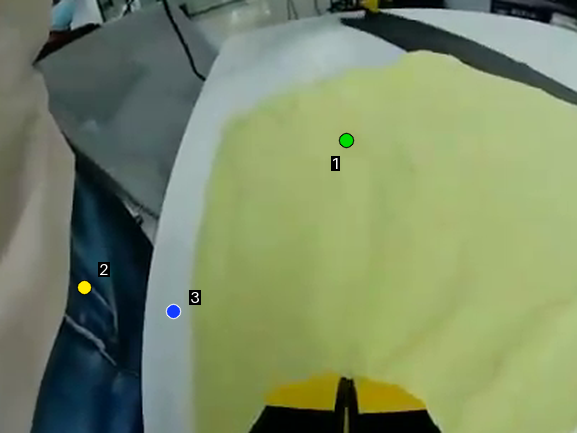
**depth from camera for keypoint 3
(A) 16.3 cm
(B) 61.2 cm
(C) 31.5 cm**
(A)

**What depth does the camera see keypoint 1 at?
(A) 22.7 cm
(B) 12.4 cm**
(A)

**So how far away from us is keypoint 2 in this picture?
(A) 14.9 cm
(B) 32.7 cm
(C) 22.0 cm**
(A)

